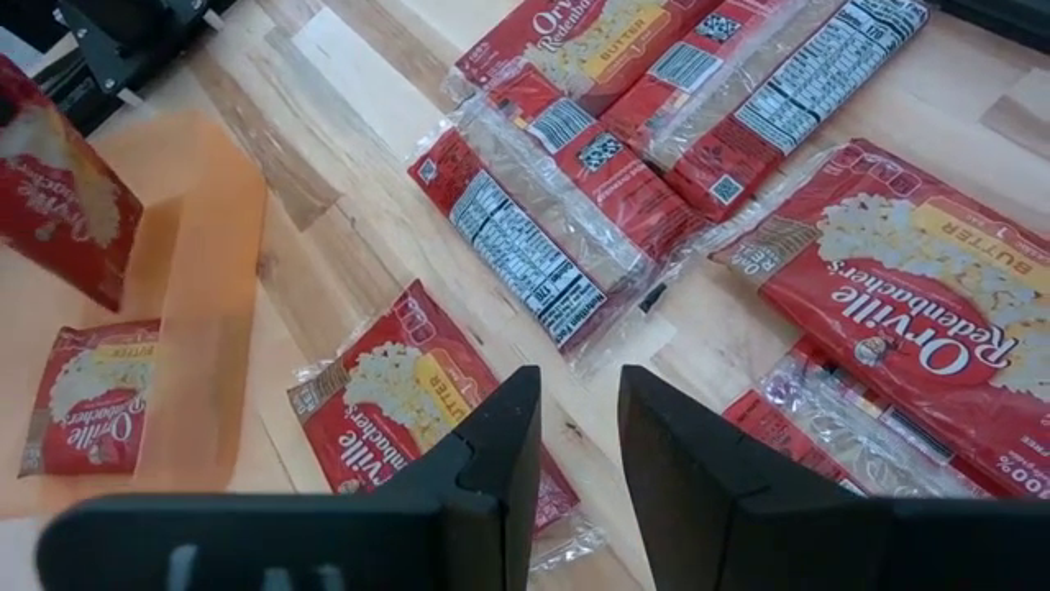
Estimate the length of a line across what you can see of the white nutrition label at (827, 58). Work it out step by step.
Real size ≈ 3.7 cm
Opposite edges: (809, 40), (856, 88)
Size in the image = √((856 - 809)² + (88 - 40)²) = 67 px
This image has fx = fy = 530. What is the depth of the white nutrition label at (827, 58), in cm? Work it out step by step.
Depth = focal length × real size / size in the image = 530 × 3.7 / 67 = 29.3 cm
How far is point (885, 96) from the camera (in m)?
0.281
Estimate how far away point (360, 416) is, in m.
0.287
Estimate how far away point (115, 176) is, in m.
0.370
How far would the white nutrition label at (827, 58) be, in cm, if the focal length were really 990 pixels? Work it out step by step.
Depth = focal length × real size / size in the image = 990 × 3.7 / 67 = 54.7 cm
